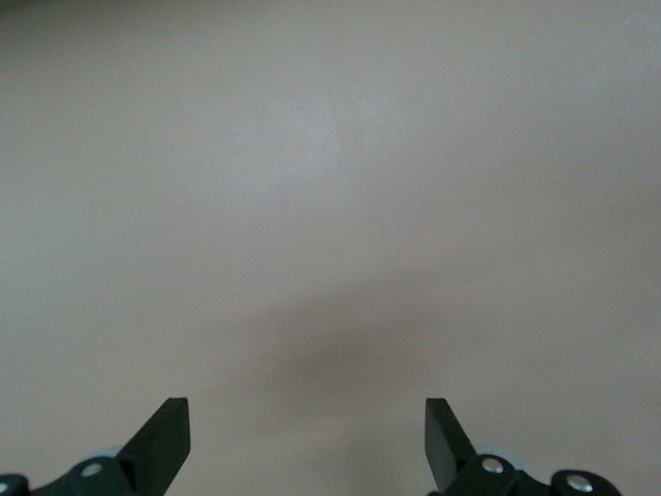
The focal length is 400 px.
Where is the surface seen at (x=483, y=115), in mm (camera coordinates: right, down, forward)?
(209, -191, 555)

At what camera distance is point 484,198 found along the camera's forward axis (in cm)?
57.0

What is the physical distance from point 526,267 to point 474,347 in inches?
5.51

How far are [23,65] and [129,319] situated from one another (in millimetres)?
383

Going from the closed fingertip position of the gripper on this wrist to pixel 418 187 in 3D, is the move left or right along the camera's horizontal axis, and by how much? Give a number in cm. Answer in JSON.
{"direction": "right", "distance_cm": 13.1}

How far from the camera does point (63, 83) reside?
1.816 ft

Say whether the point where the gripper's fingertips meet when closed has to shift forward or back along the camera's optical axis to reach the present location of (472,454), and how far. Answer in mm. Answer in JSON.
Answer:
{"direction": "back", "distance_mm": 51}

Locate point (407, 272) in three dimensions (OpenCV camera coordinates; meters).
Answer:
(0.107, 0.029, 0.582)

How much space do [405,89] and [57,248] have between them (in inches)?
21.57

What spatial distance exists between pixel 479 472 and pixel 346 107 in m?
0.52

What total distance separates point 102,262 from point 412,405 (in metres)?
0.51

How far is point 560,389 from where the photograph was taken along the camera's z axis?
1.956ft

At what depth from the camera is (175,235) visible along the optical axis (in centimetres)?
57.5

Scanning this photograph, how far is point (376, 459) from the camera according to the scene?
1.996ft

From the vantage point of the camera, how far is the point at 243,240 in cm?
57.7

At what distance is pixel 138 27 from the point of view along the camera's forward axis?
0.55 m

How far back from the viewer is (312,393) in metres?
0.60

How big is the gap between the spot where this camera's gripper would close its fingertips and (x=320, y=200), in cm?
42.8

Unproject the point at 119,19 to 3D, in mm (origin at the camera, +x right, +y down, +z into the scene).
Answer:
(-295, -321, 546)

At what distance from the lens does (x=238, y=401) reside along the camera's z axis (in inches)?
23.71

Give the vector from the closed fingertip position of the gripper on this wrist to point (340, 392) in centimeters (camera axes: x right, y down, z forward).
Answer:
(2.0, 14.7, 43.6)

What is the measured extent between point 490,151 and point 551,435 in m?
0.44
